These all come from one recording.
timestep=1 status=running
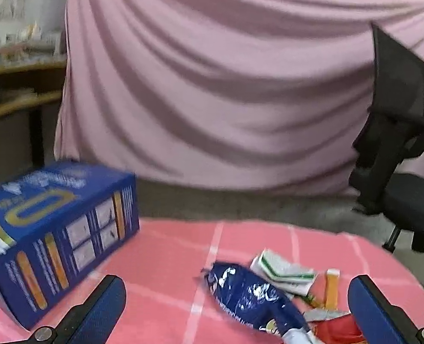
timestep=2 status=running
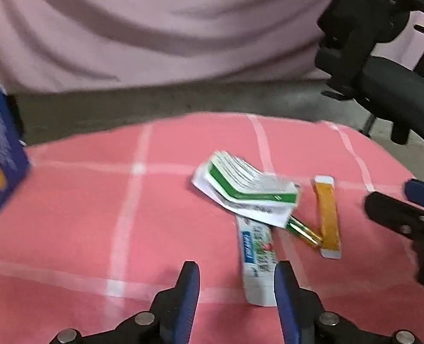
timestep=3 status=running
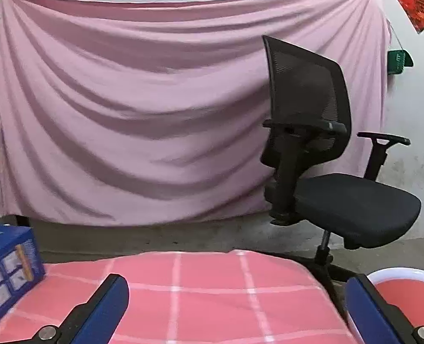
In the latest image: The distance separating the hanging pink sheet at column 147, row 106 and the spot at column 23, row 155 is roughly 59.0 centimetres.
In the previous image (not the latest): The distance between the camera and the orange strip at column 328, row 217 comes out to 18.0 centimetres.
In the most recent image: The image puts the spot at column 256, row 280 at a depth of 34.9 centimetres.
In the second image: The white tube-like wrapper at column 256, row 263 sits 14.3 centimetres from the camera.
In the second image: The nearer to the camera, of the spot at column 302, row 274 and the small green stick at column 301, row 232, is the spot at column 302, row 274.
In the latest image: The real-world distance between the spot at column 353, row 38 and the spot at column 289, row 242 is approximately 109.0 centimetres.
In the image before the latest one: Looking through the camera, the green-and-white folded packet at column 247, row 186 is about 18.9 centimetres away.
